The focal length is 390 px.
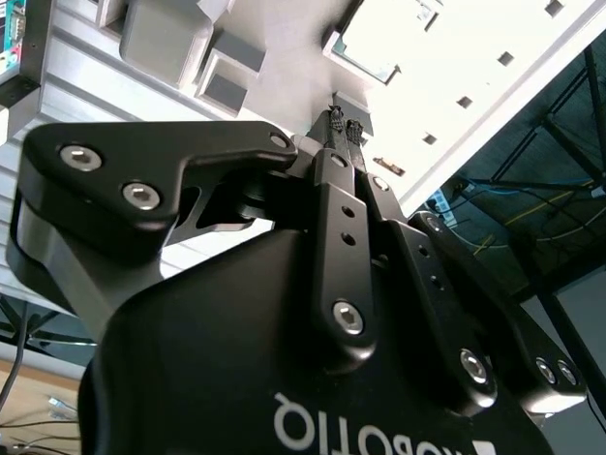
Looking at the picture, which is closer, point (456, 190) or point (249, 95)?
point (249, 95)

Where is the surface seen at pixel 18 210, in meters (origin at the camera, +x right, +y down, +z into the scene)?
(-0.062, -0.004, 0.083)

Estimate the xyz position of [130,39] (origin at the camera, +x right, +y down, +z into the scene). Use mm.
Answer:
(-66, -72, 144)

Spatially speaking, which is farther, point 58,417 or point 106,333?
point 58,417

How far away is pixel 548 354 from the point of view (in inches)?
3.79

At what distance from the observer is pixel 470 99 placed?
0.305 m

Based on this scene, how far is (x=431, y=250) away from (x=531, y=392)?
0.134 feet

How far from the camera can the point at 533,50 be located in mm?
278

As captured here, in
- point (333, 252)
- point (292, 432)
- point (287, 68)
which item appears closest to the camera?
point (292, 432)

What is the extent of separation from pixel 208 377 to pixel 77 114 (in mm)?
338

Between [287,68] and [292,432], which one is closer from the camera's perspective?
[292,432]

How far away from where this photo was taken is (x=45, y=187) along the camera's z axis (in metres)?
0.073

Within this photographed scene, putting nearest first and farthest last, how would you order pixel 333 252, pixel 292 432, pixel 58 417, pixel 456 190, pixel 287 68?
pixel 292 432 < pixel 333 252 < pixel 287 68 < pixel 58 417 < pixel 456 190

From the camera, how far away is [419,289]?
0.293 ft

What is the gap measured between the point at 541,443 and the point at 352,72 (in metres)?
0.252

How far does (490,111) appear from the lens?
30.9cm

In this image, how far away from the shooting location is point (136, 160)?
3.34 inches

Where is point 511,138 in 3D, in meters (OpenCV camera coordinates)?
(0.645, -0.274, 1.180)

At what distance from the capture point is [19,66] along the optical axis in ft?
0.919

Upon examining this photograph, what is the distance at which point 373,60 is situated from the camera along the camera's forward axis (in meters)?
0.270

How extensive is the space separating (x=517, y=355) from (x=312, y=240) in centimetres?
5.8

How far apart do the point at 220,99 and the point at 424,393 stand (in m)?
0.251
